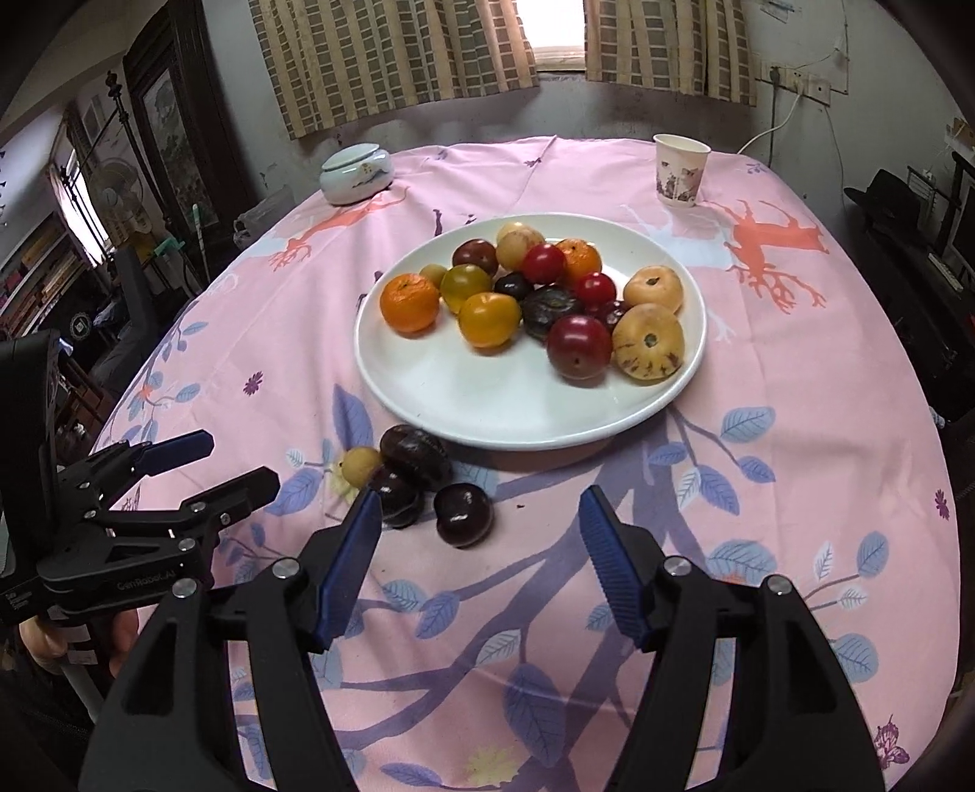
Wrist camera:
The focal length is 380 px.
Of the speckled tan fruit at (648, 336) and the glossy dark plum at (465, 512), the more compact one in real life is the glossy dark plum.
From the camera's view, relative to the speckled tan fruit at (648, 336), the small yellow fruit at (360, 460) is on the left.
To place the small yellow fruit at (360, 460) at the red fruit at (580, 345), the robot would have to move it horizontally to the right in the image.
The white plate at (506, 399) is offset from the glossy dark plum at (465, 512), in the camera's directions, by 0.9 inches right, 2.2 inches up and 2.3 inches forward.
The vertical direction in the picture that takes the small yellow fruit at (360, 460) to the speckled tan fruit at (648, 336) is up.
Looking at the image, the red fruit at (580, 345) is positioned relative to the glossy dark plum in this vertical direction: up.
